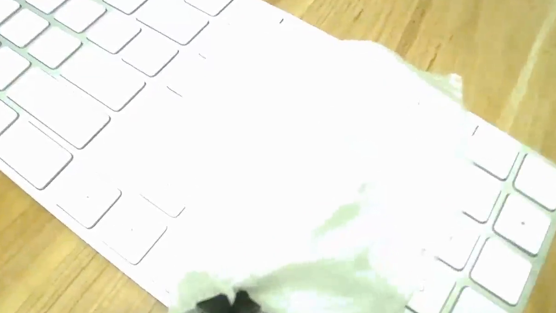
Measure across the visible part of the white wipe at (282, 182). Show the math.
Physical span ≈ 8.6 cm
Edge pixels: (181, 149), (441, 235)
Span in pixels = √((441 − 181)² + (235 − 149)²) = 274 px
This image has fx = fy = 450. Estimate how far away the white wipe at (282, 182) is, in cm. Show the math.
Distance from the camera = focal length × physical span / span in pixels = 450 × 8.6 / 274 = 14.1 cm
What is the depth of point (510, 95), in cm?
16.9
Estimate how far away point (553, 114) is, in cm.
16.6
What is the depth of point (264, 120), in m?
0.151
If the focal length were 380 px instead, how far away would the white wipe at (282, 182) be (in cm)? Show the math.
Distance from the camera = focal length × physical span / span in pixels = 380 × 8.6 / 274 = 11.9 cm
